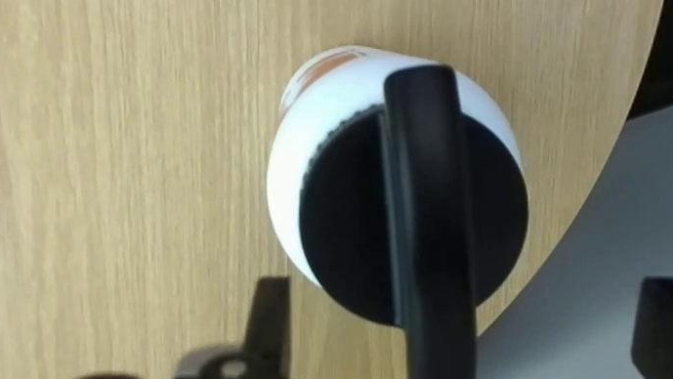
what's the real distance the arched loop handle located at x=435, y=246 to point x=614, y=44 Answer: ~32.5 cm
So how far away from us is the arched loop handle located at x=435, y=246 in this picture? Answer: ~16.8 cm
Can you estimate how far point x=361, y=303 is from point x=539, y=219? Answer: ~28.5 cm
